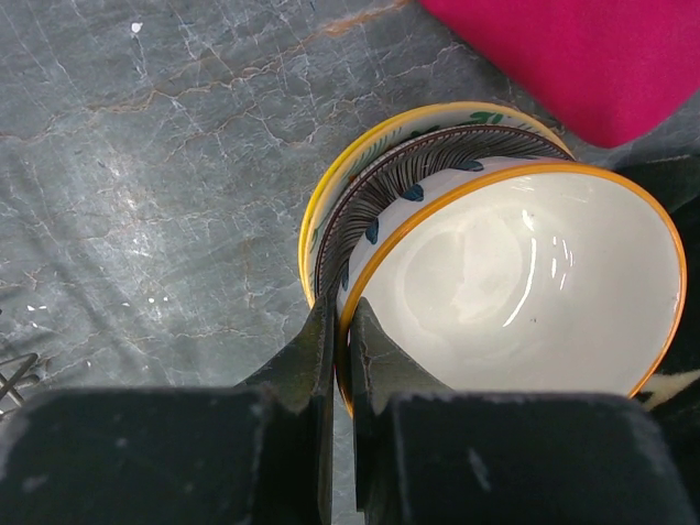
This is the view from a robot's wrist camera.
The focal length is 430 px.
Which of these is closer to the viewer: pixel (395, 167) or pixel (22, 290)? Pixel (395, 167).
How far away from the viewer does pixel (347, 138) sit? In centimeters, please. No need to be exact. Write numbers in words. Twenty-two centimetres.
Relative to the camera, is pixel (518, 320) nearer than pixel (589, 205)? (yes/no) No.
Could you check which is nearer to the camera, pixel (9, 184) or pixel (284, 342)? Pixel (9, 184).
How far off is pixel (347, 138) from pixel (395, 167)? In centimeters, please. No need to be exact. Write numbers in words. Seven centimetres.
What is the direct line distance between pixel (284, 342) and pixel (589, 205)? In centimeters, please. No need to be exact. Write numbers in words. Eighteen centimetres.
